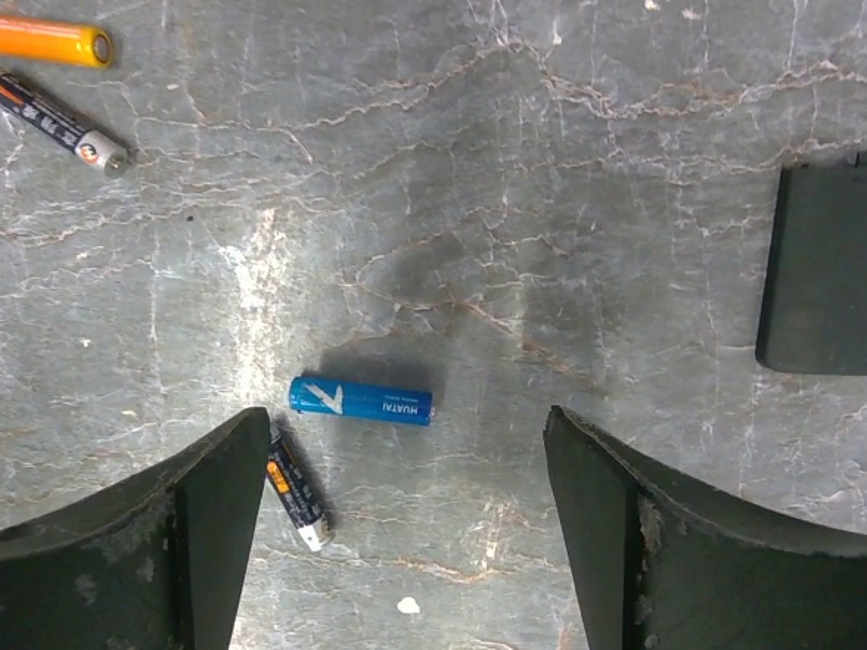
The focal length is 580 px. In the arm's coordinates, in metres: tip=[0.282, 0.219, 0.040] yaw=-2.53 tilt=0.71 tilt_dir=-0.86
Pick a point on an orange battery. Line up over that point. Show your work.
Orange battery: at (67, 43)
Spot straight below the gripper: (411, 398)
Offset right in the picture ~ -0.091 m
Offset up in the picture ~ 0.100 m
Picture right, in the arm's axes = (cos(yaw), sin(yaw)) = (cos(-2.53), sin(-2.53)) = (-0.819, -0.574)
Picture up, in the arm's axes = (-sin(yaw), cos(yaw)) = (0.574, -0.819)
Move = offset right * picture right + offset up * picture up = -0.091 * (-0.819, -0.574) + 0.100 * (0.574, -0.819) = (0.132, -0.030) m
Target = tip + move = (0.282, 0.219) + (0.132, -0.030) = (0.414, 0.189) m
Length of the move = sqrt(0.132**2 + (-0.030)**2) = 0.135 m
Already lined up (within 0.02 m)? 0.135 >= 0.02, so no
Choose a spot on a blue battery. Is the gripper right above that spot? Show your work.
Blue battery: at (313, 394)
Spot straight below the gripper: (411, 398)
Offset right in the picture ~ -0.029 m
Offset up in the picture ~ 0.001 m
Picture right, in the arm's axes = (cos(yaw), sin(yaw)) = (cos(-2.53), sin(-2.53)) = (-0.819, -0.574)
Picture up, in the arm's axes = (-sin(yaw), cos(yaw)) = (0.574, -0.819)
Move = offset right * picture right + offset up * picture up = -0.029 * (-0.819, -0.574) + 0.001 * (0.574, -0.819) = (0.024, 0.016) m
Target = tip + move = (0.282, 0.219) + (0.024, 0.016) = (0.306, 0.235) m
Length of the move = sqrt(0.024**2 + 0.016**2) = 0.029 m
Lined up (within 0.02 m)? 0.029 >= 0.02, so no
